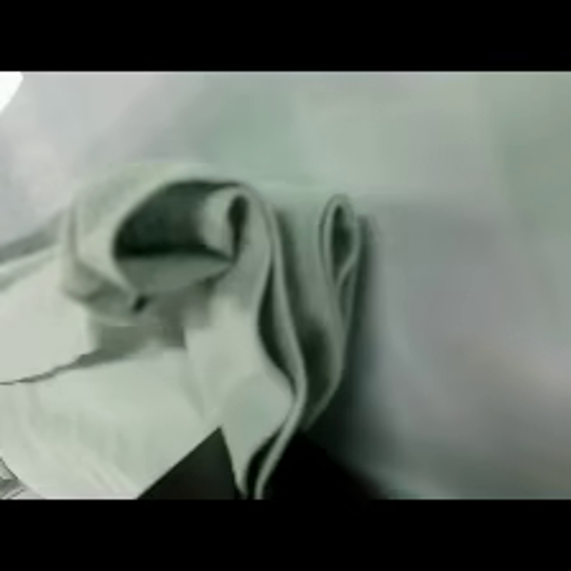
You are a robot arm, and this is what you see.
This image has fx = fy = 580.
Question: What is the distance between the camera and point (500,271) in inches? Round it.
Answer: 4 inches

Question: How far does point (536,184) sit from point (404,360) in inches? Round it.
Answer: 2 inches

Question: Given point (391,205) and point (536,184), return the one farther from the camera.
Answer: point (391,205)

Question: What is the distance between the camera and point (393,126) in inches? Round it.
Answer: 5 inches

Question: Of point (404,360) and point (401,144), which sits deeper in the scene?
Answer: point (404,360)

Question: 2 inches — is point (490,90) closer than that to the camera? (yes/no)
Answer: no

